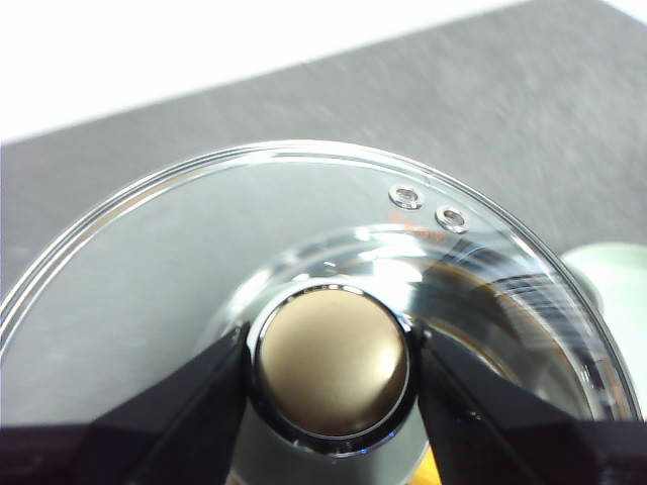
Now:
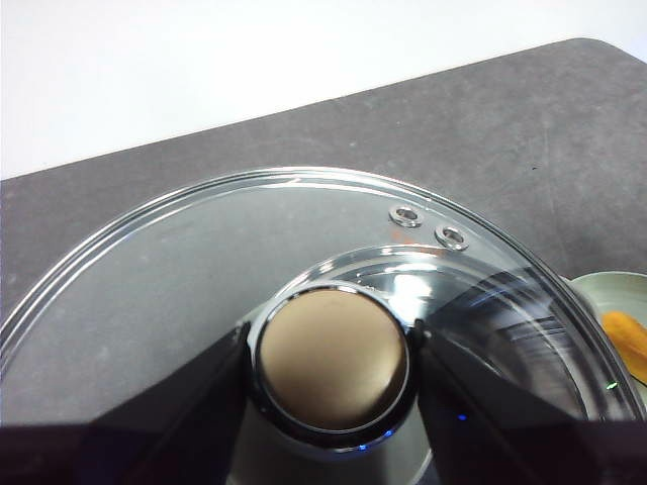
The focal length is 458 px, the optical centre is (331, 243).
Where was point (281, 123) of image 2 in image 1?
[247, 89]
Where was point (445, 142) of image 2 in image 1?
[425, 107]
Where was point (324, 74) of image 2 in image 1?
[292, 33]
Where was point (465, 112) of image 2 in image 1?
[446, 73]
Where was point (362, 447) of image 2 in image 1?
moved
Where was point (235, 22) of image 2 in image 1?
out of view
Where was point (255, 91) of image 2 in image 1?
[215, 53]
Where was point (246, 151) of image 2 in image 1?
[208, 121]
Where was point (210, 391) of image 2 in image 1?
on the gripper
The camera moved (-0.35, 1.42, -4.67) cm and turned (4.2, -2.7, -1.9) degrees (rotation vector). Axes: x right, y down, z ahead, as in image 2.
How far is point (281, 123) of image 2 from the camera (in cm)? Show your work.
Match in image 1: (247, 89)
Lens distortion: small
Without the rotation = (247, 89) rotated by (-4.2, 2.7, 1.9) degrees = (275, 124)
Shift in x = 275 - 281 = -6 px, too small to triangulate
Estimated depth ≈ 75.4 cm
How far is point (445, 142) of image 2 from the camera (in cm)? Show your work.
Match in image 1: (425, 107)
Lens distortion: small
Without the rotation = (425, 107) rotated by (-4.2, 2.7, 1.9) degrees = (450, 145)
Shift in x = 450 - 445 = 5 px, too small to triangulate
Estimated depth ≈ 70.2 cm
